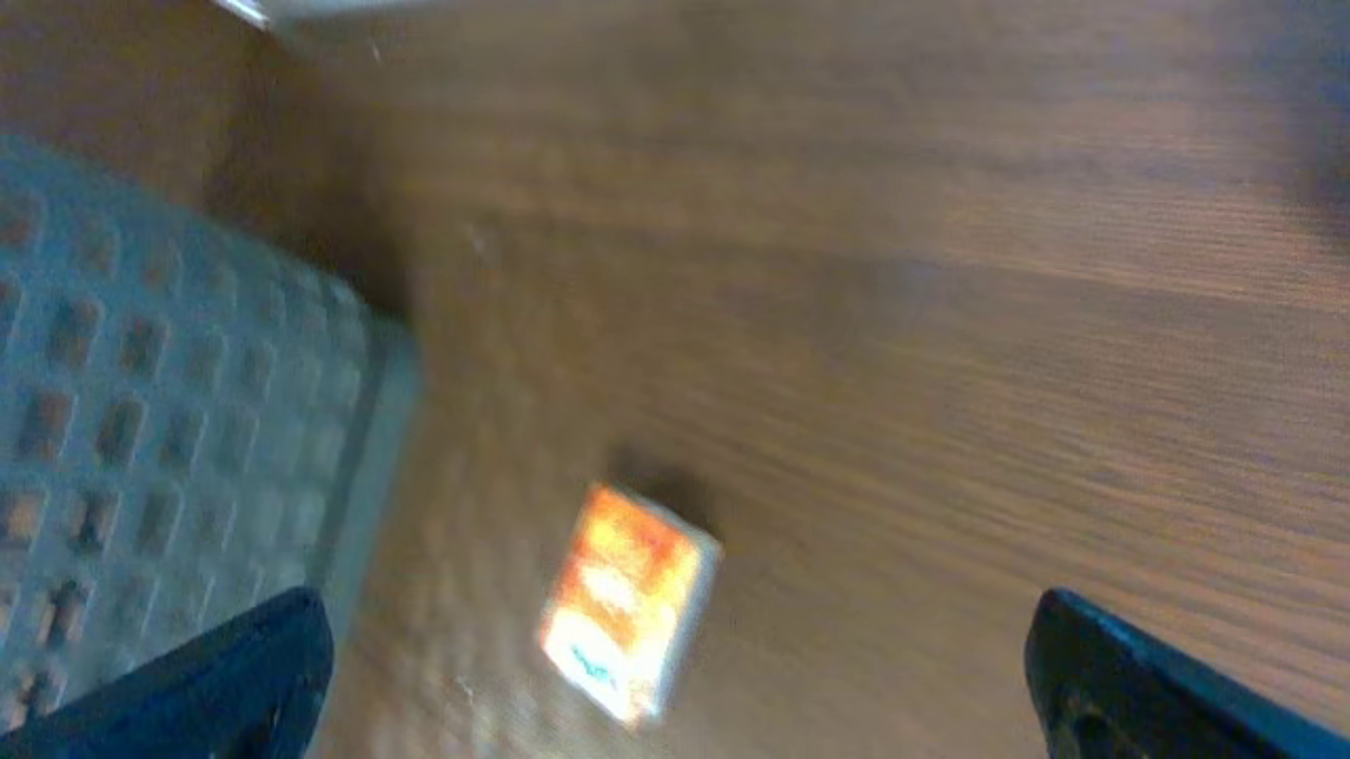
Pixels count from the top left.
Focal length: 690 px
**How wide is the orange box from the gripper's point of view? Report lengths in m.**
0.058 metres

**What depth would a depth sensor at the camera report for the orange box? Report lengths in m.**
0.262 metres

